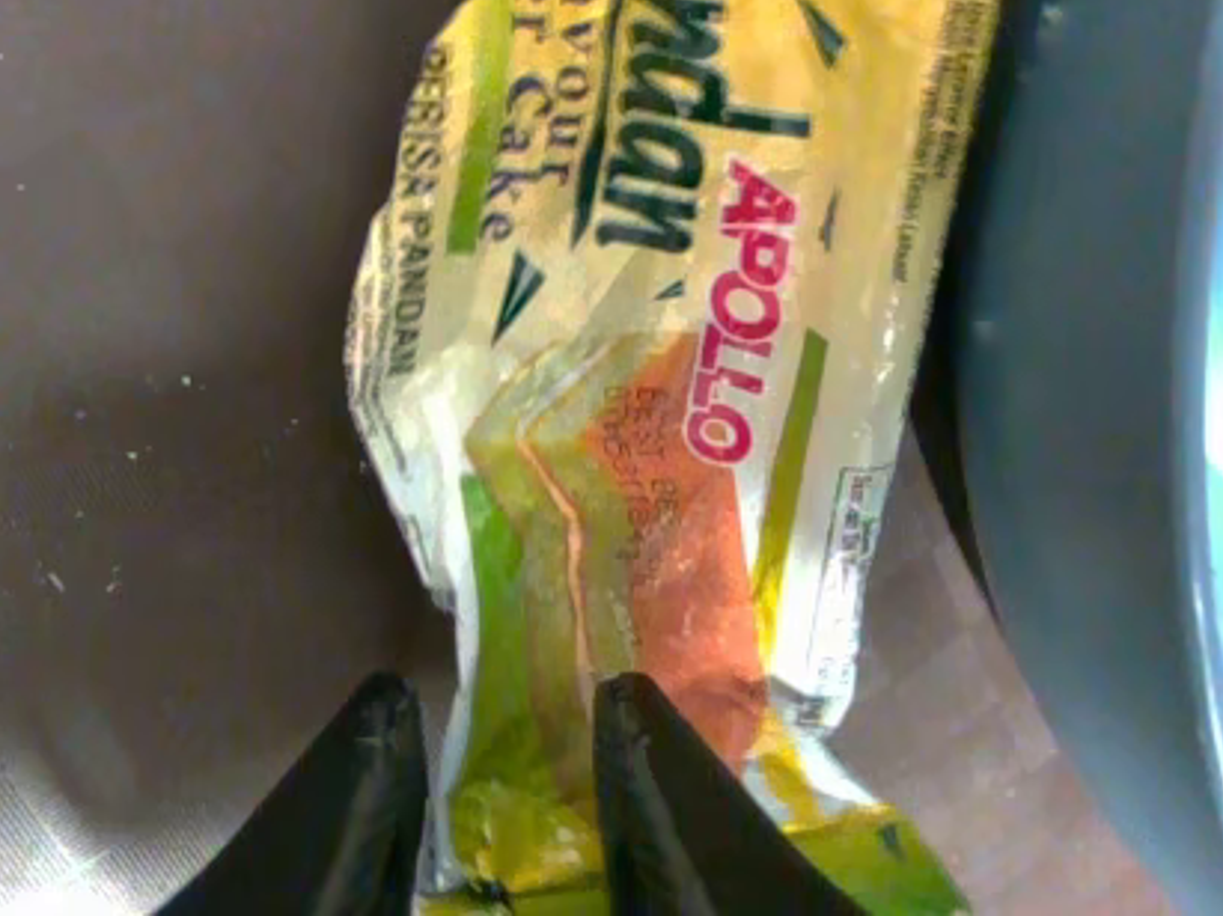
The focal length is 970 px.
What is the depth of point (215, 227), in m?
0.092
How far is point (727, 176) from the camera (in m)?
0.082
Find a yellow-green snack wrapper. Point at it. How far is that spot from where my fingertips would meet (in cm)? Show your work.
Where the fingertips would meet: pixel (488, 725), depth ≈ 9.5 cm
Yellow-green snack wrapper: pixel (653, 248), depth ≈ 8.2 cm
Forward = object depth − fingertip depth = 8.2 − 9.5 = -1.3 cm
Right of the fingertips ≈ 1.4 cm
Down from the fingertips ≈ -4.5 cm
Straight-line distance = √(forward² + right² + down²) = √((-1.3)² + 1.4² + (-4.5)²) = 4.9 cm
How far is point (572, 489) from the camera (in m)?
0.082
